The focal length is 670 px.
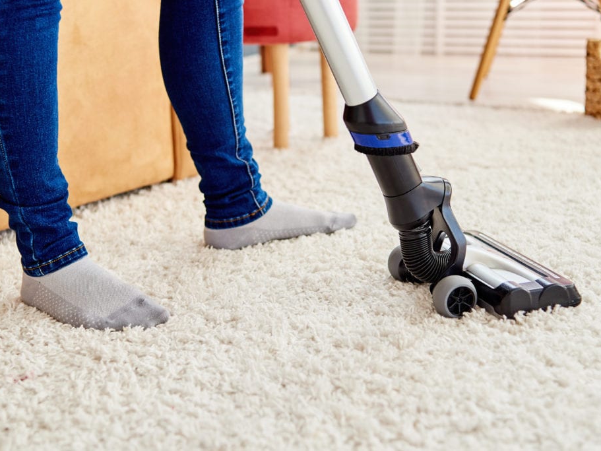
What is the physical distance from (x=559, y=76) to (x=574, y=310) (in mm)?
2165

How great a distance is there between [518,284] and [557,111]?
4.41 feet

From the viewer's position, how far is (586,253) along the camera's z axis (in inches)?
36.4

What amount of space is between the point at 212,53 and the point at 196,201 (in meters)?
0.41

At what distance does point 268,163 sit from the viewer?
59.1 inches

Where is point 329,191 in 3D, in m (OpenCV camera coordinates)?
(0.06, -0.06, 1.29)

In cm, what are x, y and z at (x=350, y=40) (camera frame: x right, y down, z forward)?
(5, -19, 70)

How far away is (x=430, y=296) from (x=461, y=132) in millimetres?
987

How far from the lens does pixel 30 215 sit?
73cm

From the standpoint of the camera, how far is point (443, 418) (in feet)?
1.88

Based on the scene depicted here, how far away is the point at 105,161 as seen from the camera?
1.22 m

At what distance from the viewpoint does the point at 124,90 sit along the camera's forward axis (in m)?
1.24

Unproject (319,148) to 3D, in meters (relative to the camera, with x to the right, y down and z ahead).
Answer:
(0.05, -0.19, 1.62)

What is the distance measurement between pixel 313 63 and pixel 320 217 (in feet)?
7.75

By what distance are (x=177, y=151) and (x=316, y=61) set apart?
211cm

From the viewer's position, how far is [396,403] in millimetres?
597

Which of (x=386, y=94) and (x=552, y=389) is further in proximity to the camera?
(x=386, y=94)

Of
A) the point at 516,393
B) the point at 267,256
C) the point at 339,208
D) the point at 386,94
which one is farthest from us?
the point at 386,94

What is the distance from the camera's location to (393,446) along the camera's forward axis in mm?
544

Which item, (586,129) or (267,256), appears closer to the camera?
(267,256)

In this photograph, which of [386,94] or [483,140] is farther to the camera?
[386,94]

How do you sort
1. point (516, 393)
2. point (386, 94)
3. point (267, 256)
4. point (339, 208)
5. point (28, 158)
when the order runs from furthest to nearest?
point (386, 94)
point (339, 208)
point (267, 256)
point (28, 158)
point (516, 393)

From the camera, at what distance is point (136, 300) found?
776 millimetres
